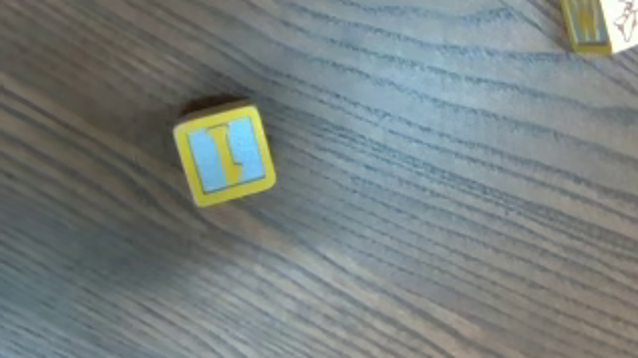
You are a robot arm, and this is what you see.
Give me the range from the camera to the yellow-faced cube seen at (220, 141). 22.4 cm
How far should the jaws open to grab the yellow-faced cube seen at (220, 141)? 2.9 cm
